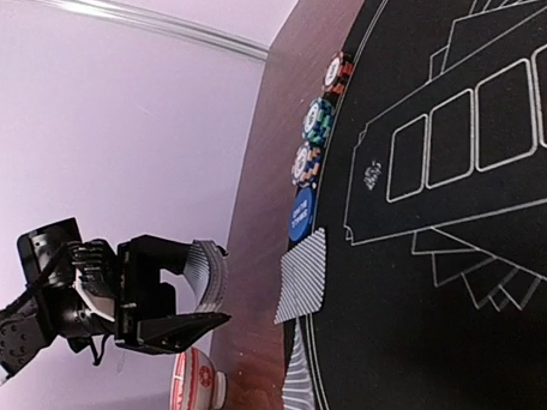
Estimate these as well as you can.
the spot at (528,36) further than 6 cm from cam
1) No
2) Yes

2) Yes

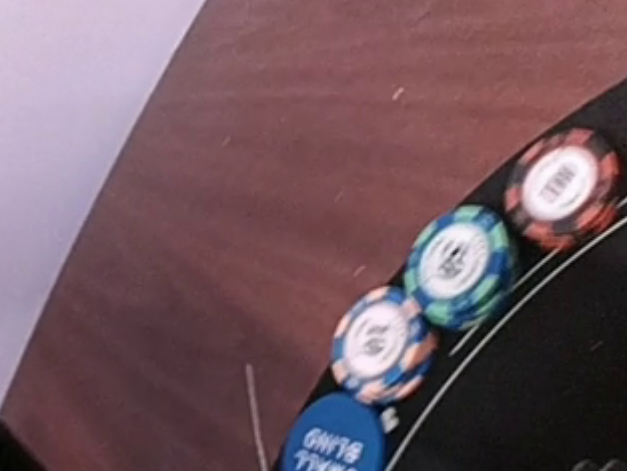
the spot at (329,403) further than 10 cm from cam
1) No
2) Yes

2) Yes

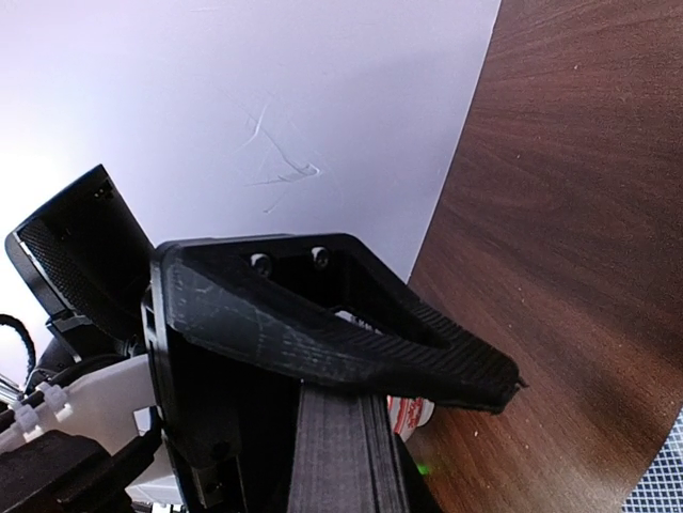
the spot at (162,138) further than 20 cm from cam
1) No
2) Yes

2) Yes

